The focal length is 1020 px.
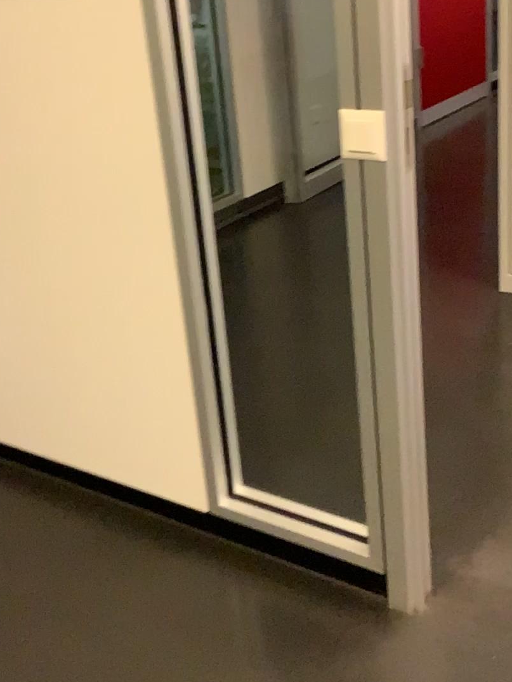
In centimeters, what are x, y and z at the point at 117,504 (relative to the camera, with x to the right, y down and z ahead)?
(-35, 41, 259)

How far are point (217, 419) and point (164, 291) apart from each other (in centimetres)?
35

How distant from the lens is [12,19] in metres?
2.18

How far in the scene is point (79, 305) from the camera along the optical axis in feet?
7.82

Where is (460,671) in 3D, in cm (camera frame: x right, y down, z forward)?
(39, 63, 198)

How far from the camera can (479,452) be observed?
2657 millimetres

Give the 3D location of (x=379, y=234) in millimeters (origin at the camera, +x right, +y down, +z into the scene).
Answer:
(224, -195, 1835)

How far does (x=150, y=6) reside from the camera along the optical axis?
1965mm

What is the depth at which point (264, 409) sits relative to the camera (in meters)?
2.99

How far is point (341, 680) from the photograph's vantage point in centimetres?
199

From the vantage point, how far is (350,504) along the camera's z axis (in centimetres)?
244

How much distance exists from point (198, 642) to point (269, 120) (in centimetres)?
320

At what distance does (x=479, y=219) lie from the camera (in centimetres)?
444

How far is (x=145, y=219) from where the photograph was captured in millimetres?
2141

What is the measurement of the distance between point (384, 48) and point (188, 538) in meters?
1.28
